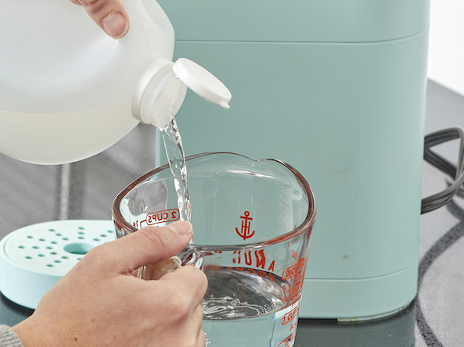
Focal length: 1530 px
How far does the camera sit from the spot at pixel [258, 194]? Use a full sentence.
Answer:
In camera coordinates, the spot at pixel [258, 194] has a depth of 87.7 centimetres.
How far does the camera sit from the white jug cap located at [173, 91]? Use a full sentence.
Answer:
In camera coordinates, the white jug cap located at [173, 91] has a depth of 79.5 centimetres.
How far does the camera sit from the glass measuring cup located at [237, 258]? Use a full sentence.
Answer:
In camera coordinates, the glass measuring cup located at [237, 258] has a depth of 83.3 centimetres.
How far does the camera sit from the spot at pixel [276, 123]? Use a full sentence.
Answer:
In camera coordinates, the spot at pixel [276, 123] has a depth of 89.3 centimetres.
How far does the camera sit from the spot at pixel [435, 261]? Use a full sentence.
Answer:
In camera coordinates, the spot at pixel [435, 261] has a depth of 101.9 centimetres.
How far does the camera sit from the spot at pixel [24, 120]? Use a full sentence.
Answer:
In camera coordinates, the spot at pixel [24, 120] has a depth of 81.6 centimetres.
